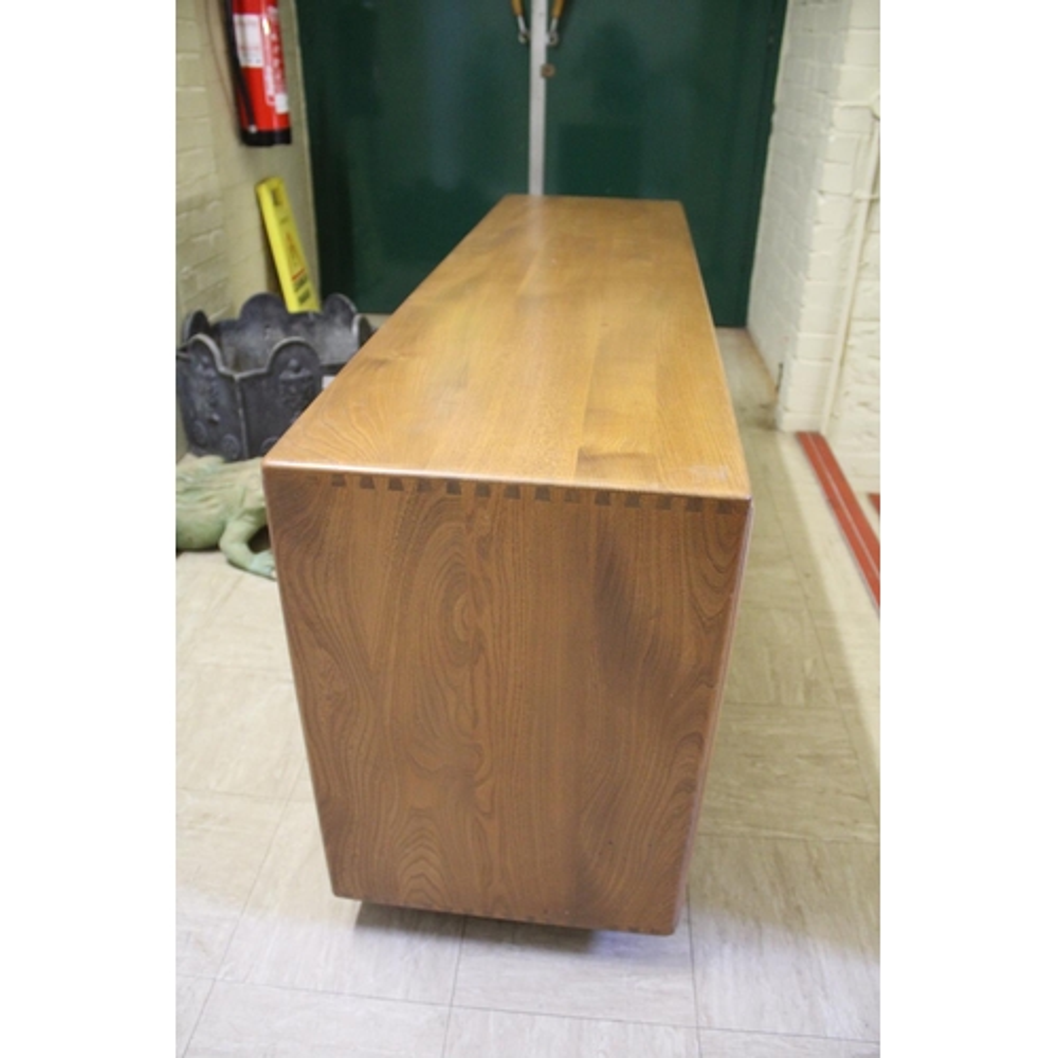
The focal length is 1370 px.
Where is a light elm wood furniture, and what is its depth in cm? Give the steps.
Pixel: (519, 572)
Edges: (481, 915), (557, 197)
Span in pixels = sqrt((557 - 481)^2 + (915 - 197)^2) = 722 px
True span ≈ 85.0 cm
Distance from the camera = focal length * true span / span in pixels = 1370 * 85.0 / 722 = 161.3 cm
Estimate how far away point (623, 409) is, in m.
1.643
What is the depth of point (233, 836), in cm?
198.4
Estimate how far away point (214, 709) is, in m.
2.221
